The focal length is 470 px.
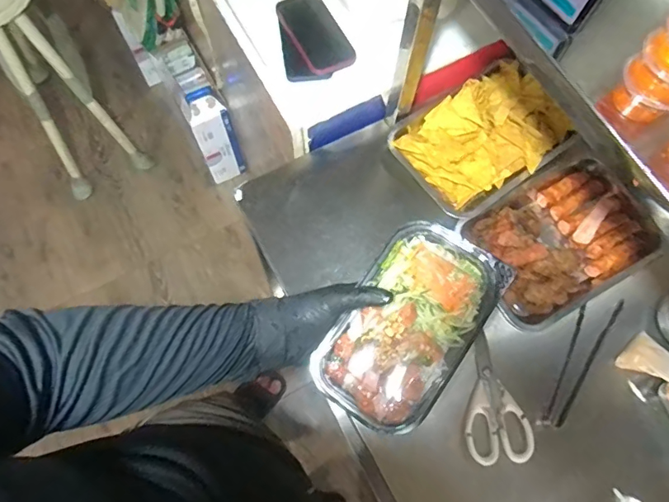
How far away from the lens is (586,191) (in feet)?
2.63

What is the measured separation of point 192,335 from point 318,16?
630 mm

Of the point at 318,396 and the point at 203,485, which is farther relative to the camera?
the point at 318,396

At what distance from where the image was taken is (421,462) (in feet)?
2.27

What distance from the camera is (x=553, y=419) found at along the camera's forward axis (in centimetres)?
69.3

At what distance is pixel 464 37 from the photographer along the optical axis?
847mm

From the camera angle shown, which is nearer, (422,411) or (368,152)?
(422,411)

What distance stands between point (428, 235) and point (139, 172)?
4.819 ft

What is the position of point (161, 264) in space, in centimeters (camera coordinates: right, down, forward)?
(-59.1, 4.7, 162.3)

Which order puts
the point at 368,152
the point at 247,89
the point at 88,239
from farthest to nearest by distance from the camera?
the point at 88,239, the point at 247,89, the point at 368,152

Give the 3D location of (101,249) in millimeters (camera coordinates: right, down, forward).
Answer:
(-785, -4, 1603)

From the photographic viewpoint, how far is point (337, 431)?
1434mm

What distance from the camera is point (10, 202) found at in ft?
5.37

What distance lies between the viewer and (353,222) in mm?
829

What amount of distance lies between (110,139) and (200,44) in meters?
0.58

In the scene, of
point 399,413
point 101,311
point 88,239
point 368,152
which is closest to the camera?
point 101,311

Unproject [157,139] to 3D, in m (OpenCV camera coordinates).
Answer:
(-0.649, -0.406, 1.741)

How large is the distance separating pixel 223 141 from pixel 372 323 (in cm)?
118.4

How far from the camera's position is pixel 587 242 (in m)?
0.73

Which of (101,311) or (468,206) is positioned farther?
(468,206)

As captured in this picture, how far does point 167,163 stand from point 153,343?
1.45 m

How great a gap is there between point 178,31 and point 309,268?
0.98 meters

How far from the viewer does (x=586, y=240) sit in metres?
0.73
